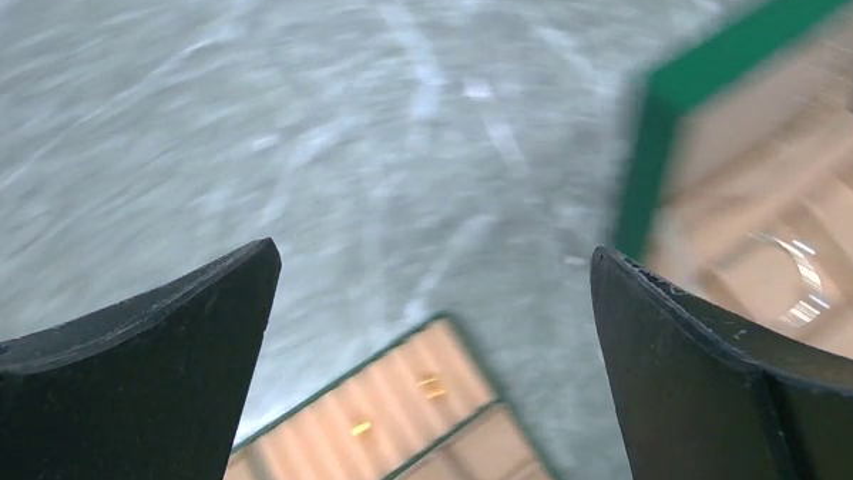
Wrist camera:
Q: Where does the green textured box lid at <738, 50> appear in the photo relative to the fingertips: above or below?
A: above
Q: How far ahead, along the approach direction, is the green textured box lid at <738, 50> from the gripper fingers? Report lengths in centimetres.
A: 10.1 centimetres
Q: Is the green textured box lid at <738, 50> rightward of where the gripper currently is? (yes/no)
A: yes
